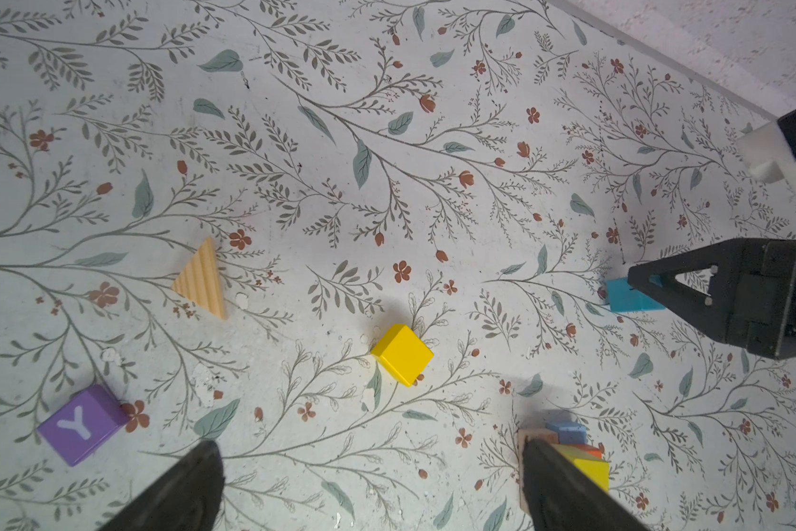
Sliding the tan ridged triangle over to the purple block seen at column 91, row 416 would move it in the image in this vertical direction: down.
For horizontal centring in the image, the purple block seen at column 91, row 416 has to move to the right.
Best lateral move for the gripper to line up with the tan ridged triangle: left.
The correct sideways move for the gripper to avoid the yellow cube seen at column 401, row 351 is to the left.
